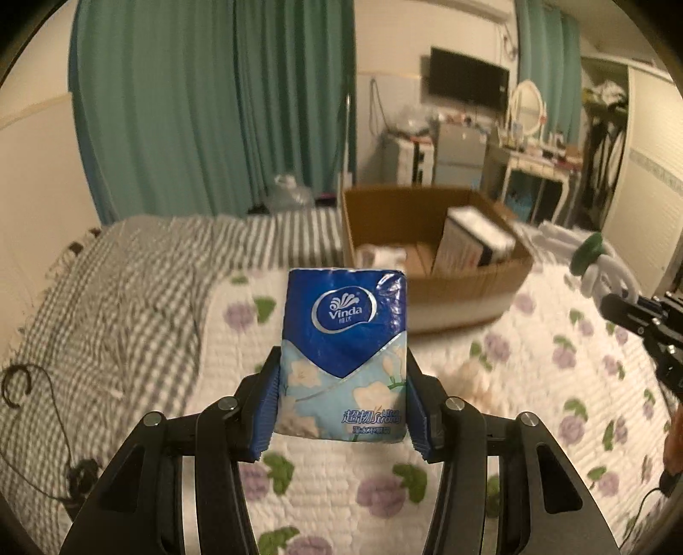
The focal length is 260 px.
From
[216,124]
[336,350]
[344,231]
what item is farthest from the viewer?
[216,124]

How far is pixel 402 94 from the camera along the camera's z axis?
1.597m

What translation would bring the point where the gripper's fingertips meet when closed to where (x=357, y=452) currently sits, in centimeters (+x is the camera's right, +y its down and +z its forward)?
(1.8, 12.6, 9.1)

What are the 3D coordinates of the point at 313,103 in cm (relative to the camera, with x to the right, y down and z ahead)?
(-20.3, -144.4, 170.6)

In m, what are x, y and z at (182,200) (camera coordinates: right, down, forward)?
(-0.796, -0.444, 1.125)

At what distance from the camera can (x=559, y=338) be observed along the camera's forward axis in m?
0.289

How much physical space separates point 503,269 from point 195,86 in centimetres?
166.4

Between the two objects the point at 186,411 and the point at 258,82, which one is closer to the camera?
the point at 186,411

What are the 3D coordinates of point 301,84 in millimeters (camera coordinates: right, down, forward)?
(-294, -1579, 1595)

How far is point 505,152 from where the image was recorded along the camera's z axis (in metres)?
1.532

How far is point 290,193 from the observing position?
58.98 inches

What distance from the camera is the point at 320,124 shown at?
183.7 cm

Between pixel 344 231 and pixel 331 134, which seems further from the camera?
pixel 331 134

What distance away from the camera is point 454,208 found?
392mm

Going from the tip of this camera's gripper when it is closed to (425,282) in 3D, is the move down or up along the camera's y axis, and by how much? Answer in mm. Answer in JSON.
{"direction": "up", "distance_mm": 39}

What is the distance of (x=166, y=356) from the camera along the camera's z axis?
26.6 cm

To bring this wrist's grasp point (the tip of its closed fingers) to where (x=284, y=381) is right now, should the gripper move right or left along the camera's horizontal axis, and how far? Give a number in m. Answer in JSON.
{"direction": "left", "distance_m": 0.021}

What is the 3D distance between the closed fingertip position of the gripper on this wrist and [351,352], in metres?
0.034

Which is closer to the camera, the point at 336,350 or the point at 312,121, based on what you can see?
the point at 336,350

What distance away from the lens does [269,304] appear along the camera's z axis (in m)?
0.346

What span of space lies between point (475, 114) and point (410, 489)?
2.411m

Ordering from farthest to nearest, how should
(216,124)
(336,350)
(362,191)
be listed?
(216,124), (362,191), (336,350)

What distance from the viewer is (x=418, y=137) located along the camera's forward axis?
1.520m

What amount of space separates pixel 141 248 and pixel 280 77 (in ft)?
6.214

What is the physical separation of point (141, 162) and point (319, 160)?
5.012ft

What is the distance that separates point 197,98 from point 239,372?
1.561 m

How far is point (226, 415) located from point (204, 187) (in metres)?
1.600
